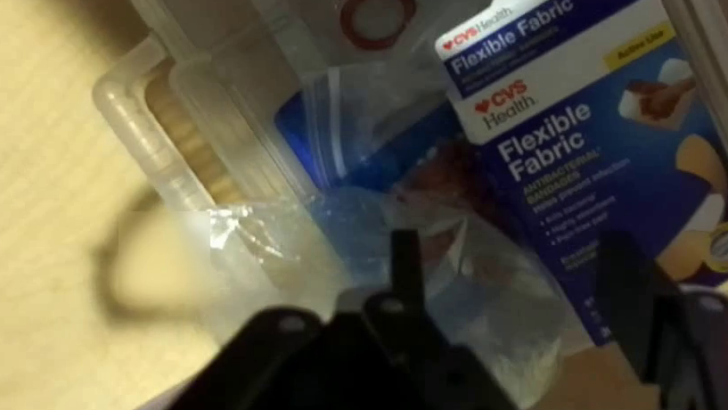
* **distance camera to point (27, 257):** 37.4cm
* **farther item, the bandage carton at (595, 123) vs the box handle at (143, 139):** The box handle
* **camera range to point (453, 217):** 24.9cm
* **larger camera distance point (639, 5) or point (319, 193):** Point (319, 193)
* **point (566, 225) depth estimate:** 23.0cm
